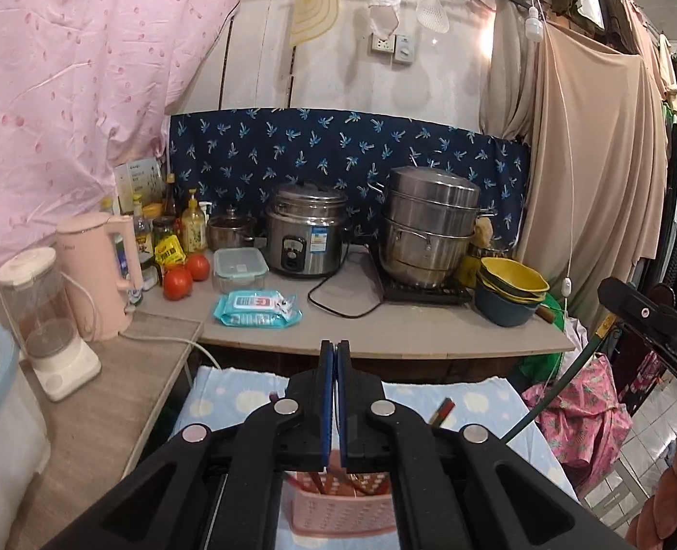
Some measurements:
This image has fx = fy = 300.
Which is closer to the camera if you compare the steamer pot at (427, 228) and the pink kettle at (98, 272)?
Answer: the pink kettle
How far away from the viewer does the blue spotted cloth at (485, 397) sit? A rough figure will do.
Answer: approximately 545 mm
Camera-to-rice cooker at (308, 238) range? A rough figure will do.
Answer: approximately 824 mm
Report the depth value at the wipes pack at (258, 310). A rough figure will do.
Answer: approximately 649 mm
